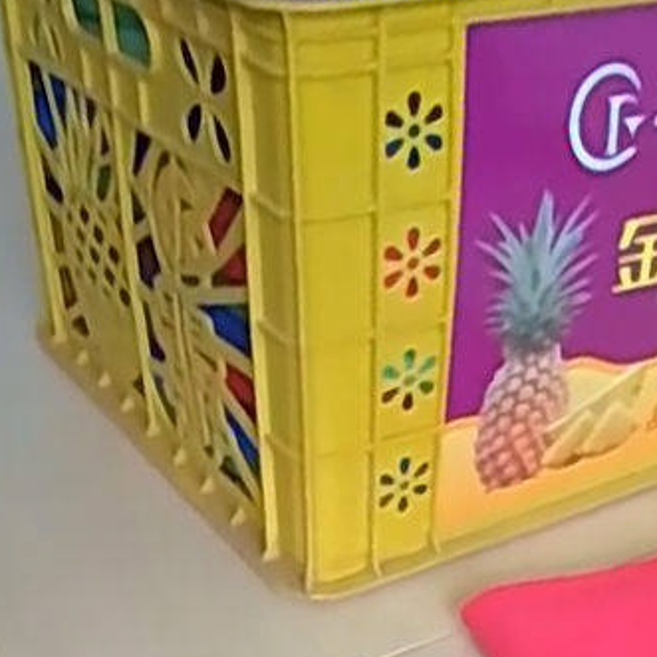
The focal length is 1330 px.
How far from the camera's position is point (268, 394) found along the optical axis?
64.7 centimetres

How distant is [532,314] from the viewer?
66.9 cm

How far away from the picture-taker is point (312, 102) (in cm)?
57.5

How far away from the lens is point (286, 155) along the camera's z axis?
0.590m

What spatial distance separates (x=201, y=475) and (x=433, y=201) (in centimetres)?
24.0

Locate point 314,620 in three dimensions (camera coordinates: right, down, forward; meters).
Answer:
(-0.007, 0.145, 0.659)

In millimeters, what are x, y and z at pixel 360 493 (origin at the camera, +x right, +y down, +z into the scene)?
(16, 82, 661)

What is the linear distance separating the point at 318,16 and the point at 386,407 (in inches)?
7.43

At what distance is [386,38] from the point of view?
57.4 centimetres

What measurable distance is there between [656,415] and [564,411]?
8.1 centimetres

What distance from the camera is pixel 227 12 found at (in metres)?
0.592

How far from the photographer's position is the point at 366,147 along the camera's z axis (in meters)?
0.590

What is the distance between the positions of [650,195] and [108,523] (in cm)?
34.9

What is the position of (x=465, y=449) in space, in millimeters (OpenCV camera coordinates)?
(71, 62, 686)

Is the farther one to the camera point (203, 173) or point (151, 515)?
point (151, 515)

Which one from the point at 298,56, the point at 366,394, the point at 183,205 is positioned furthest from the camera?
the point at 183,205

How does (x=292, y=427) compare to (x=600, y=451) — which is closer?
(x=292, y=427)

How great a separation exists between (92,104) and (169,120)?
9.7 cm

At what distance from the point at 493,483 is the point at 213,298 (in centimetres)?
17.6

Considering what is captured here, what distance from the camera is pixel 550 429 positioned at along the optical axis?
2.351 feet

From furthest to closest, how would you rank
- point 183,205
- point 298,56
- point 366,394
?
point 183,205
point 366,394
point 298,56

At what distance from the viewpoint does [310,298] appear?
1.983 ft

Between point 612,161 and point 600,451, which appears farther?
point 600,451
